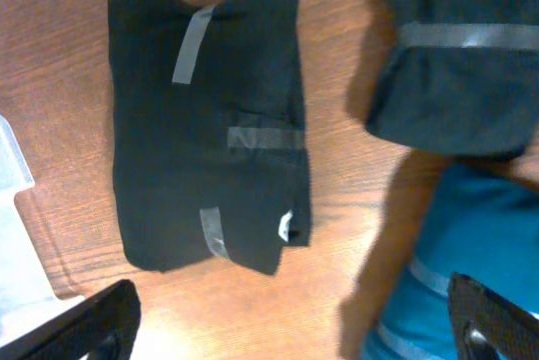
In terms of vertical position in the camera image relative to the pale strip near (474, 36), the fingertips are further down.
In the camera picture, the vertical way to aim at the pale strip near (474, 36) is up.
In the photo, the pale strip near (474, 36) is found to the right of the gripper.
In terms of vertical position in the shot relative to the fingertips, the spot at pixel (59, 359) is further down.
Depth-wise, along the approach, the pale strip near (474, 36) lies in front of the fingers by 142mm.
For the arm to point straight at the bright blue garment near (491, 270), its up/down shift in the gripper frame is 63mm down.
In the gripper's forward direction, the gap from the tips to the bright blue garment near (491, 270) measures 87mm.
